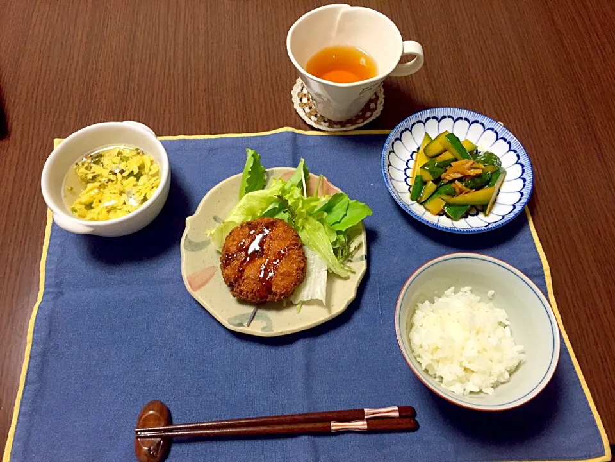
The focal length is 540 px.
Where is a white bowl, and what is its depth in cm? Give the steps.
Position in the image: (505, 297)
Endpoints: (421, 266), (549, 379)
Span in the image = sqrt((549 - 421)^2 + (379 - 266)^2) = 171 px
True span ≈ 12.8 cm
Distance from the camera = focal length * true span / span in the image = 540 * 12.8 / 171 = 40.4 cm
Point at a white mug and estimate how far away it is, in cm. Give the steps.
Position in the image: (352, 35)
Endpoints: (289, 56), (422, 52)
Span in the image = sqrt((422 - 289)^2 + (56 - 52)^2) = 133 px
True span ≈ 12.2 cm
Distance from the camera = focal length * true span / span in the image = 540 * 12.2 / 133 = 49.5 cm
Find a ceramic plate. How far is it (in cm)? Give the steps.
Position in the image: (219, 292)
Endpoints: (183, 235), (334, 316)
Span in the image = sqrt((334 - 183)^2 + (316 - 235)^2) = 171 px
True span ≈ 13.9 cm
Distance from the camera = focal length * true span / span in the image = 540 * 13.9 / 171 = 43.9 cm
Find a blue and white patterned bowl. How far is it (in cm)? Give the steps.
Position in the image: (478, 136)
Endpoints: (385, 142), (531, 188)
Span in the image = sqrt((531 - 385)^2 + (188 - 142)^2) = 153 px
True span ≈ 14.2 cm
Distance from the camera = focal length * true span / span in the image = 540 * 14.2 / 153 = 50.1 cm
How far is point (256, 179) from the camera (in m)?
0.469
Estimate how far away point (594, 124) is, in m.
0.539
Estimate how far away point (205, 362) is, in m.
0.429
